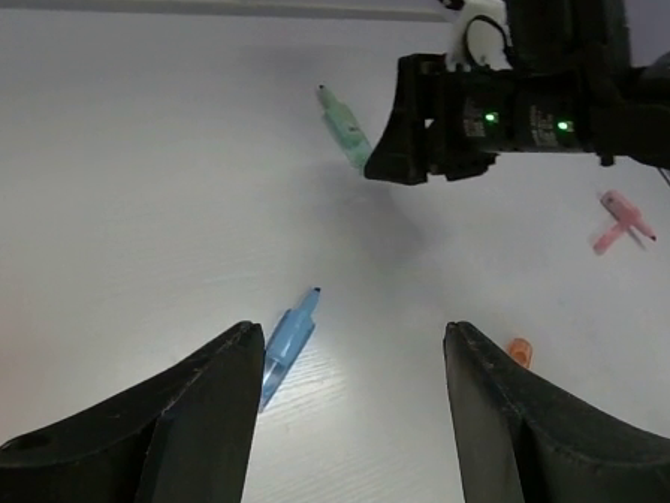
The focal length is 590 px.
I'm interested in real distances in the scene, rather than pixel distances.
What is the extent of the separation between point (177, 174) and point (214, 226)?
0.06 meters

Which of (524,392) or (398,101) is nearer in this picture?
(524,392)

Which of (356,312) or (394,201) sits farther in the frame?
(394,201)

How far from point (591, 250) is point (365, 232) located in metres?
0.27

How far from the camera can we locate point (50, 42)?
537mm

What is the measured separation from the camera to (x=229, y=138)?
0.55m

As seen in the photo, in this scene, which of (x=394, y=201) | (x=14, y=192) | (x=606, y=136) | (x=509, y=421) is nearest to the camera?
(x=509, y=421)

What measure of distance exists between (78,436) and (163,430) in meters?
0.01

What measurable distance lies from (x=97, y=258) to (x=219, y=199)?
0.11 m

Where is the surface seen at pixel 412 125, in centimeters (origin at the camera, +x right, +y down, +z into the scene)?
(6.0, -9.8, 45.6)

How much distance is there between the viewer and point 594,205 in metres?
0.68

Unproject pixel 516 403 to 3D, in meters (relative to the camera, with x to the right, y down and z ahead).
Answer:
(0.028, 0.023, 0.087)

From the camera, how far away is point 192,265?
0.46 m

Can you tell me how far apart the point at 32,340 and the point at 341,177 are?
29.7 cm

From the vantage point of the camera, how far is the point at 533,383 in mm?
96

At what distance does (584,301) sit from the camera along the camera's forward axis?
1.924ft

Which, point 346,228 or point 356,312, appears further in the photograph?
point 346,228

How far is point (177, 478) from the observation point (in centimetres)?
8.8

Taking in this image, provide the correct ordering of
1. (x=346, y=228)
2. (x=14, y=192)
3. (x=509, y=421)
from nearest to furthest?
(x=509, y=421)
(x=14, y=192)
(x=346, y=228)

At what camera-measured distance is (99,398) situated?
1.282 ft

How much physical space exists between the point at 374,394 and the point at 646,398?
29.0cm

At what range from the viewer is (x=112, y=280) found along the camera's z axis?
437 mm

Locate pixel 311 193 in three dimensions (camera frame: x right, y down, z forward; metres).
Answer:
(-0.021, -0.053, 0.543)
